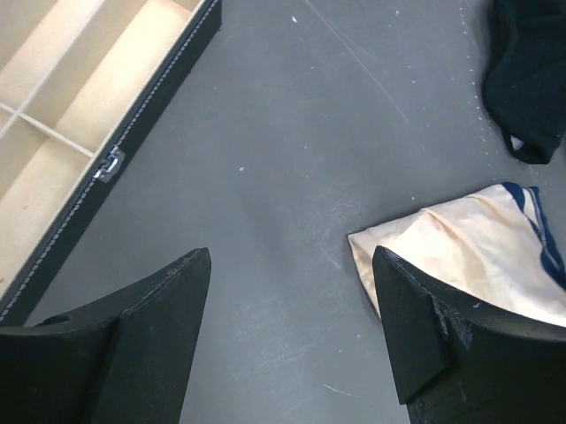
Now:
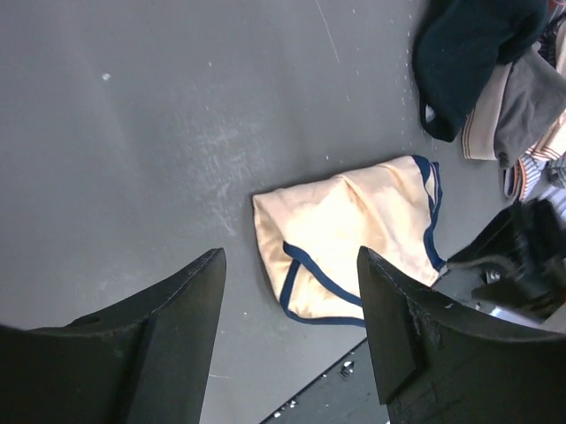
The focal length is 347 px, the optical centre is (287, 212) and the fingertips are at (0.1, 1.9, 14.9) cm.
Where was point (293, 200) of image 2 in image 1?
[379, 233]
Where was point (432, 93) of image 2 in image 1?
[511, 124]
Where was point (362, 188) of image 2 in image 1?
[446, 217]
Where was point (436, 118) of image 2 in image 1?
[524, 145]
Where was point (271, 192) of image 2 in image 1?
[363, 230]
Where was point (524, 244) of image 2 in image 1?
out of view
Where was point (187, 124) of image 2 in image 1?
[295, 189]
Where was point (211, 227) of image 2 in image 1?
[320, 262]
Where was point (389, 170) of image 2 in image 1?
[477, 199]
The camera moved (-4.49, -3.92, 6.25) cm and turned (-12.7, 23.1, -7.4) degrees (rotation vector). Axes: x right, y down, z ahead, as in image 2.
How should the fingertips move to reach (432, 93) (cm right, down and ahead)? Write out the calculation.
Same point in image 1: (511, 124)
Lens distortion: small
Corrected for the turn = (511, 124) rotated by (12.7, -23.1, 7.4) degrees = (368, 77)
Shift in x = 368 - 432 = -64 px
Pixels from centre = 368 - 287 = 81 px
Depth = (focal length * move right - pixels from centre * move ahead) / shift = (347 * (-4.49) - 81 * 6.25) / (-64) = (-1558.03 - 506.25) / (-64) = -2064.28 / (-64) = 32.3 cm
Right of the camera ~ 13.6 cm
Down from the camera ~ -11.3 cm
Offset = (right, down, depth) - fingertips = (13.6, -11.3, 32.3) - (0.1, 1.9, 14.9) = (13.5, -13.2, 17.4) cm
Between the fingers? no
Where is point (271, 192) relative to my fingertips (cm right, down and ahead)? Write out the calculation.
Same point in image 1: (363, 230)
Lens distortion: small
Corrected for the turn = (363, 230) rotated by (12.7, -23.1, 7.4) degrees = (223, 152)
Shift in x = 223 - 271 = -48 px
Pixels from centre = 223 - 287 = -64 px
Depth = (focal length * move right - pixels from centre * move ahead) / shift = (347 * (-4.49) - (-64) * 6.25) / (-48) = (-1558.03 - (-400)) / (-48) = -1158.03 / (-48) = 24.1 cm
Right of the camera = (x - centre x) * depth / focal length = (271 - 287) * 24.1 / 347 = -1.1 cm
Down from the camera = (y - centre y) * depth / focal length = (192 - 212) * 24.1 / 347 = -1.4 cm
Offset = (right, down, depth) - fingertips = (-1.1, -1.4, 24.1) - (0.1, 1.9, 14.9) = (-1.2, -3.3, 9.2) cm
Between the fingers? no
